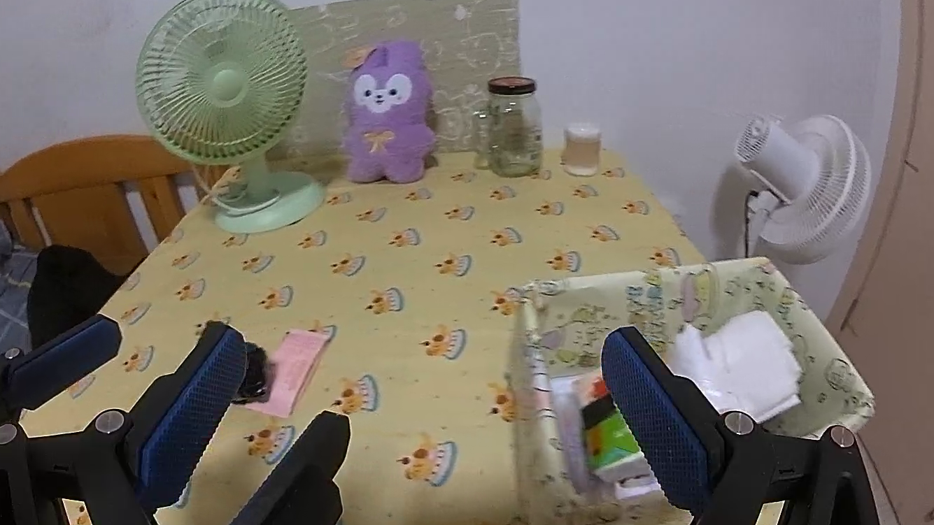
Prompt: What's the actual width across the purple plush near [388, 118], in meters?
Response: 0.128 meters

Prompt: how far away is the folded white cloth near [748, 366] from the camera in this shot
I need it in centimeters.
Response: 18.1 centimeters

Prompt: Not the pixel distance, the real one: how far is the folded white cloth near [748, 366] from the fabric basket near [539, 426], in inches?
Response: 5.3 inches

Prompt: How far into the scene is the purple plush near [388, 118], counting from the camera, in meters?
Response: 0.626 meters

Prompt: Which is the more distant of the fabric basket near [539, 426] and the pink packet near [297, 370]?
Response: The pink packet

